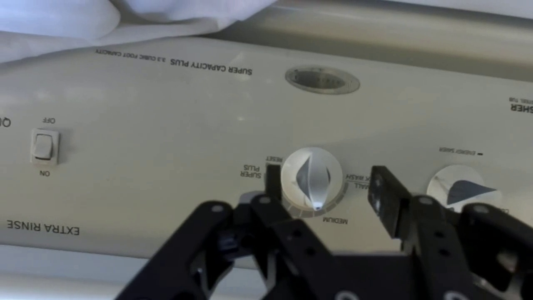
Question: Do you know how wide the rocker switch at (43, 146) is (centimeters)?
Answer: 1.6 centimeters.

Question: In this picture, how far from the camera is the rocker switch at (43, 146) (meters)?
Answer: 0.190 meters.

